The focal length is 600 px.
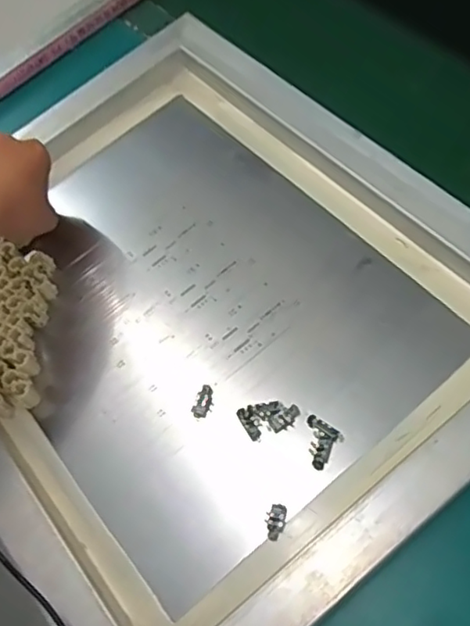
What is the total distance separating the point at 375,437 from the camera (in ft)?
1.356

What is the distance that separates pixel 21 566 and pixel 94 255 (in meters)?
0.278

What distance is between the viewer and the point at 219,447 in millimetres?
435

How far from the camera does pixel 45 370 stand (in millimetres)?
506

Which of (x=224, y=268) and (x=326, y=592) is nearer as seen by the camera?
(x=326, y=592)

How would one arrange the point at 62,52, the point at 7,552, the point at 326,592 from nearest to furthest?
the point at 326,592 → the point at 7,552 → the point at 62,52

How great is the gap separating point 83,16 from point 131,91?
0.139 metres

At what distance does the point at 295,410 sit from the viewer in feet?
1.409

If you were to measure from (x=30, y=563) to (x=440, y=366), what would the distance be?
31.2 centimetres

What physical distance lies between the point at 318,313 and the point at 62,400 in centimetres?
22.0

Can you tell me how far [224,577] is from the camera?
0.382 metres

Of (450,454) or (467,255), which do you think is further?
(467,255)

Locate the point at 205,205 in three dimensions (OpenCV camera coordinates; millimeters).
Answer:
(-26, -92, 551)

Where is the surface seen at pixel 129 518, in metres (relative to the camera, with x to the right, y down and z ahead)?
(-0.076, 0.149, 0.422)

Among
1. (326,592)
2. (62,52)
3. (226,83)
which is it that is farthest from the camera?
(62,52)

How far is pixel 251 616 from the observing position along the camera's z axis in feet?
1.132

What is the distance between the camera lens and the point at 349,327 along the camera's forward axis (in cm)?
46.2

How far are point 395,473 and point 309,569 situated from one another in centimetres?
8.1

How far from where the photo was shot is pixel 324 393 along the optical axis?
0.440 m

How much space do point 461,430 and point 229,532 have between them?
0.554 ft

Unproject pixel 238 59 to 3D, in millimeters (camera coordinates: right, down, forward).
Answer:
(4, -239, 612)

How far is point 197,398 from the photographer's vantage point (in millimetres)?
453
